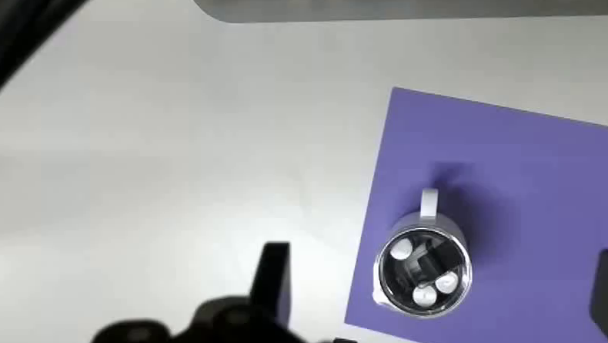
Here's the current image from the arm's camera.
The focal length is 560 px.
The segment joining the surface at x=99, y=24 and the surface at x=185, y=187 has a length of 203 millimetres.
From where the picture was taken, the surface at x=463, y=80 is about 562 millimetres away.
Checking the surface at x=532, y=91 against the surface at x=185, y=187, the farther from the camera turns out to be the surface at x=185, y=187.
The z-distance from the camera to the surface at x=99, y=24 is 651 millimetres.
